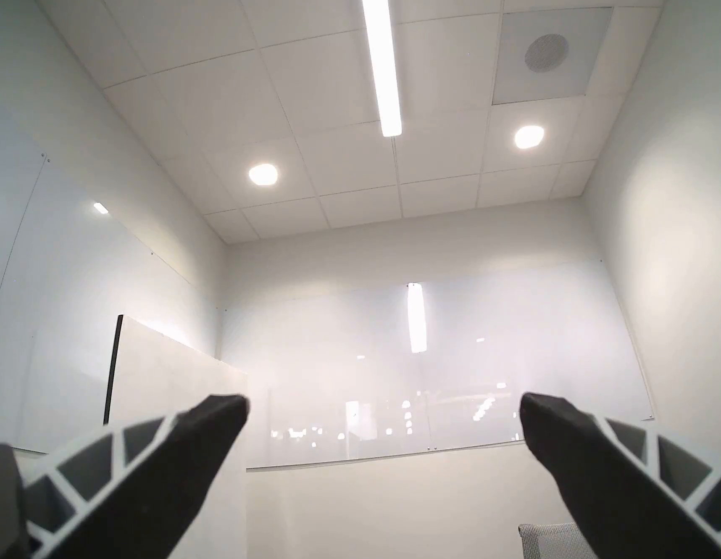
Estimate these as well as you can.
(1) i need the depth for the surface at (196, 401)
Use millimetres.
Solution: ~2169 millimetres.
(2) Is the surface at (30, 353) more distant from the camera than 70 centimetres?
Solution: Yes.
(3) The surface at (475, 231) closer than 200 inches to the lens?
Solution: Yes.
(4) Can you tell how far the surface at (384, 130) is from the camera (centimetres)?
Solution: ~238.3 centimetres.
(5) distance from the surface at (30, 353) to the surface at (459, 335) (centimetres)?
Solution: ~246.6 centimetres.
